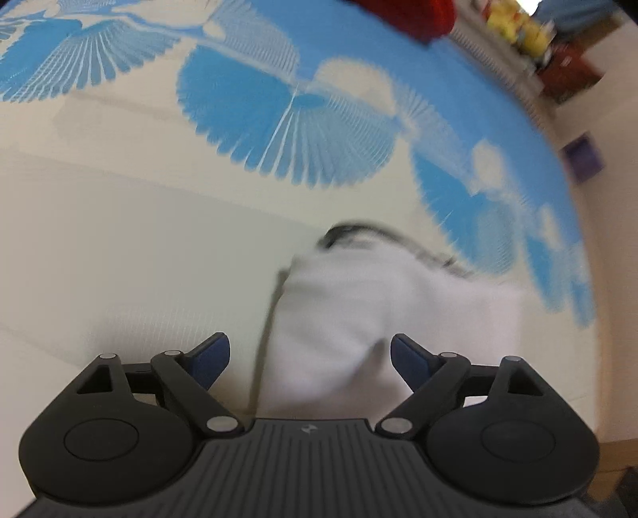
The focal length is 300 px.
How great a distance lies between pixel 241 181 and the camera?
239mm

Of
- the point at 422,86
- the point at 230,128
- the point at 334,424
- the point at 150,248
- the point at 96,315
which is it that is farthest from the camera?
the point at 422,86

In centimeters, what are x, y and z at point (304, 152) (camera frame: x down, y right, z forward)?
(-11.3, -1.0, 27.9)

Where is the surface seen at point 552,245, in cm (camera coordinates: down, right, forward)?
(-5.1, 57.2, 54.5)

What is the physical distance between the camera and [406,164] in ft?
1.15

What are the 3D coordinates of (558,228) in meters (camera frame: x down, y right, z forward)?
(-0.108, 0.677, 0.614)

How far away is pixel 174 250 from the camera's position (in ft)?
0.65

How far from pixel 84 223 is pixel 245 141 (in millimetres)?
157

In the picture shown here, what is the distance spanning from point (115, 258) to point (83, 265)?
0.03 metres

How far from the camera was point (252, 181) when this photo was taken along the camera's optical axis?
0.24 meters

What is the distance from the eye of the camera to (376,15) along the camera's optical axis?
51.0 centimetres

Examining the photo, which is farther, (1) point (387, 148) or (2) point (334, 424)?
(1) point (387, 148)

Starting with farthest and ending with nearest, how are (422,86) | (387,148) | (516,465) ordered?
(422,86) → (387,148) → (516,465)

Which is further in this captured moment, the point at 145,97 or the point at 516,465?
the point at 145,97

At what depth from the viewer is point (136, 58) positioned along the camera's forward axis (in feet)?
0.71

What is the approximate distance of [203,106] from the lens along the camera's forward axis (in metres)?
0.24

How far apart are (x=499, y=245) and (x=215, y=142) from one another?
0.41 metres

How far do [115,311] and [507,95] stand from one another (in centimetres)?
129.3

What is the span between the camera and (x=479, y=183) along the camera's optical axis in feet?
1.41

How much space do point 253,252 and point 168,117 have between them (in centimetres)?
14.9

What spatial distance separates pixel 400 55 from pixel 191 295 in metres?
0.59

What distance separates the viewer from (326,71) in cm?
34.1

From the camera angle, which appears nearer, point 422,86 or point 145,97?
point 145,97
